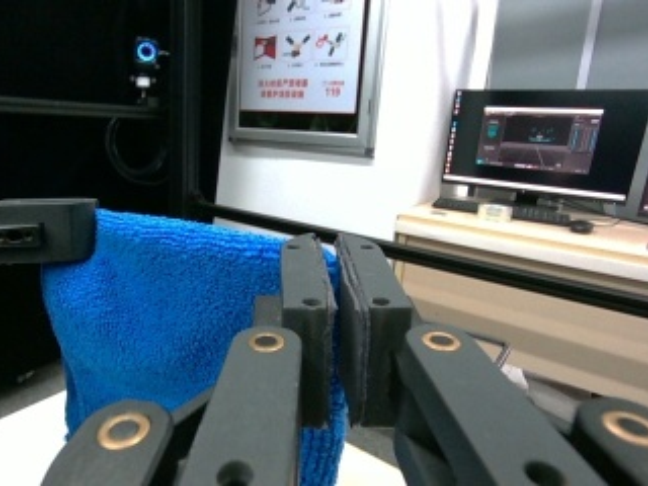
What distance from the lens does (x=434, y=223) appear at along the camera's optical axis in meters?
1.415

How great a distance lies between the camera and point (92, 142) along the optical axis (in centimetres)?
137.5

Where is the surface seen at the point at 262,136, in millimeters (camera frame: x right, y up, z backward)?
(-237, 404, -1660)

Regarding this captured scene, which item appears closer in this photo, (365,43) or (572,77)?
(365,43)

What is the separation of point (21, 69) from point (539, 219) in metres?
1.630

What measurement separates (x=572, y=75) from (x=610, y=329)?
0.984m

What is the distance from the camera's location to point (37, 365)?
4.931 ft

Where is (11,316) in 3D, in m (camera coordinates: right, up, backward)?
(-1.047, -0.248, -1.382)

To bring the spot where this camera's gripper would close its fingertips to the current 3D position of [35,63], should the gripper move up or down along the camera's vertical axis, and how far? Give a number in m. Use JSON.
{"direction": "up", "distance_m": 0.514}

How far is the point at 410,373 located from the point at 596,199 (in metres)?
1.730

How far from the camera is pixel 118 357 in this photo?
0.170 meters

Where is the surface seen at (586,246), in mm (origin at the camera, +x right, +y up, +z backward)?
(700, -8, -1238)

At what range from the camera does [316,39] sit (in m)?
1.483

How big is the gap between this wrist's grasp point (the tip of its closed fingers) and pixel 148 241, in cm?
7.8

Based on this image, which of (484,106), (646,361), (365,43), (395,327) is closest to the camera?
(395,327)

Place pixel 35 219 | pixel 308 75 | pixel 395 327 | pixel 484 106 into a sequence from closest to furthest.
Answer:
pixel 395 327
pixel 35 219
pixel 308 75
pixel 484 106

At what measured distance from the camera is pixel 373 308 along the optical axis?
7.8 cm

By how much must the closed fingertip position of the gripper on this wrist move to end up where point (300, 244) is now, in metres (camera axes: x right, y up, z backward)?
(-0.006, 0.006, -0.009)

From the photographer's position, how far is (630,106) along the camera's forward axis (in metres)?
1.456

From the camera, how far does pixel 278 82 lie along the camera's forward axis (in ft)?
5.231

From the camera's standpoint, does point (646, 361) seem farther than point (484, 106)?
No

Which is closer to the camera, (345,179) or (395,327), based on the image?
(395,327)

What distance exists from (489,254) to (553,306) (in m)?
0.232

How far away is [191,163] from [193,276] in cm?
146.0

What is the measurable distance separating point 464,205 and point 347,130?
0.500 metres

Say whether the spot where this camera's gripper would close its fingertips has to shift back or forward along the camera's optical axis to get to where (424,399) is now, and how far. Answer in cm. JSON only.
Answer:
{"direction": "back", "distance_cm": 4.7}

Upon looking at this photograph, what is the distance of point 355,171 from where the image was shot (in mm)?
1506
